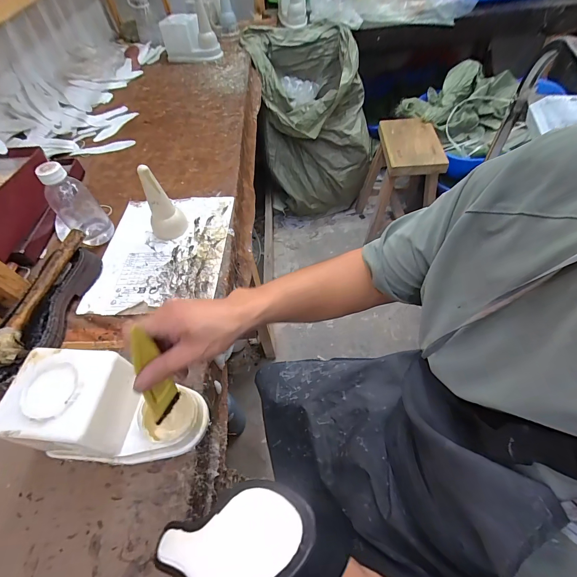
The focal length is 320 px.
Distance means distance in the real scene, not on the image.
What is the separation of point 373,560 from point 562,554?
347 millimetres

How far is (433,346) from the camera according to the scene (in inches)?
12.59

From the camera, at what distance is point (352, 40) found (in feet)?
3.532

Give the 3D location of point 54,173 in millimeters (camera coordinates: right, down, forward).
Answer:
(-381, -186, 521)

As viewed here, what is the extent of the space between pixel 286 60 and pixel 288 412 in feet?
4.186

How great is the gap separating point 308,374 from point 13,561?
0.469m

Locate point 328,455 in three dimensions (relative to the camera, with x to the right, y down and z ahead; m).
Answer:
(0.069, 0.285, 0.548)

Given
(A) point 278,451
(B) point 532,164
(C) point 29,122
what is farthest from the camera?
(C) point 29,122

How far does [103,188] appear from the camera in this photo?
75.6 centimetres

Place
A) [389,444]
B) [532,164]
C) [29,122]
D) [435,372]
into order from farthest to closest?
[29,122], [389,444], [435,372], [532,164]

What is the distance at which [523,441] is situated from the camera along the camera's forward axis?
228 mm

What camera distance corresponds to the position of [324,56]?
1230mm

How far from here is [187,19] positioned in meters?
1.035

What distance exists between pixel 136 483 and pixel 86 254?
38.7cm

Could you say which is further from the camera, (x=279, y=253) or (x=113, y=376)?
(x=279, y=253)

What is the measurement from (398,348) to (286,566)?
3.527 ft

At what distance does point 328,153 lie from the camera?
1.328m

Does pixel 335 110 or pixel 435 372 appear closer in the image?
pixel 435 372

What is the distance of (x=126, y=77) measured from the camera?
1.102 meters

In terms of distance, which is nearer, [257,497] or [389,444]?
[257,497]

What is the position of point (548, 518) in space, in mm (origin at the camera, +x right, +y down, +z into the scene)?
(167, 148, 206)

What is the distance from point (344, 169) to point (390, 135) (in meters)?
0.242

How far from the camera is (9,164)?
2.250 feet
